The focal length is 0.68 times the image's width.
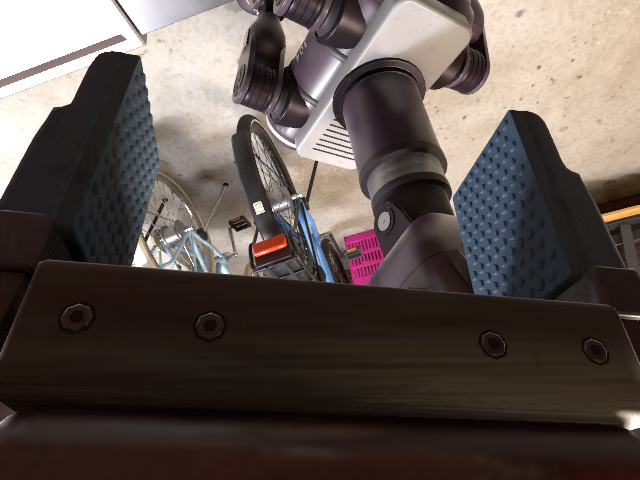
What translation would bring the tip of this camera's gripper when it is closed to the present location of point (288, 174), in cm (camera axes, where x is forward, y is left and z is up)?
(177.3, 13.6, 25.2)

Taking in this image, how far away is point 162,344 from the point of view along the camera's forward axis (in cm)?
6.0

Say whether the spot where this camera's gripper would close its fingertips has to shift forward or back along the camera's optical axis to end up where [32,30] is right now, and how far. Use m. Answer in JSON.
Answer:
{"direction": "forward", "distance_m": 0.277}

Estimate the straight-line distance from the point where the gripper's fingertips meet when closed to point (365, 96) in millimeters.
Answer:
756

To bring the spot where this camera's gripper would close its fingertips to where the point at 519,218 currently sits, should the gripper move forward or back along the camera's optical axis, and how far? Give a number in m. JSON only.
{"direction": "back", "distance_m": 0.018}

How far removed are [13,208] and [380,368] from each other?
67 millimetres

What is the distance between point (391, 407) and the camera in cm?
6.1

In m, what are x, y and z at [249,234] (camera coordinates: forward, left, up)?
(2.408, 0.384, 0.030)

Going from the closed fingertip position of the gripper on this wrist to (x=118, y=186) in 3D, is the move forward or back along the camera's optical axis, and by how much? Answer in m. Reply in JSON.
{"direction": "back", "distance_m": 0.032}

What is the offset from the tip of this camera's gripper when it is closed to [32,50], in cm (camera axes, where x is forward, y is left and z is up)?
(29.3, 27.5, 15.1)

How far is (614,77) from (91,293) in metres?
2.25

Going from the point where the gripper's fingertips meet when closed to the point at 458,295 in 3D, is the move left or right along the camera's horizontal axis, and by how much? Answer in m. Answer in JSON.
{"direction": "right", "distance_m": 0.022}

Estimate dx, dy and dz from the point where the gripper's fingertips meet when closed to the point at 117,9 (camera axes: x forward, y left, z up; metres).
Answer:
(0.268, 0.182, 0.177)

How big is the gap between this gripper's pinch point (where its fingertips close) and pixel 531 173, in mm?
56

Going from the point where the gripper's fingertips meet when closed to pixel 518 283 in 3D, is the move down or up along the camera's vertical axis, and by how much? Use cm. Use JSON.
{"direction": "down", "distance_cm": 4.0}

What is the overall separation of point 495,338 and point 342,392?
0.087 feet

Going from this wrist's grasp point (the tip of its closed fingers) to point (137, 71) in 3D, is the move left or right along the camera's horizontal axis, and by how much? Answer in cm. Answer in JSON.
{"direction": "left", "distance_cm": 4.4}

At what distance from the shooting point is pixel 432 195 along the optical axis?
72.6 cm

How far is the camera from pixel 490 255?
122 mm

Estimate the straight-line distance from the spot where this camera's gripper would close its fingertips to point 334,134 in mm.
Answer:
900
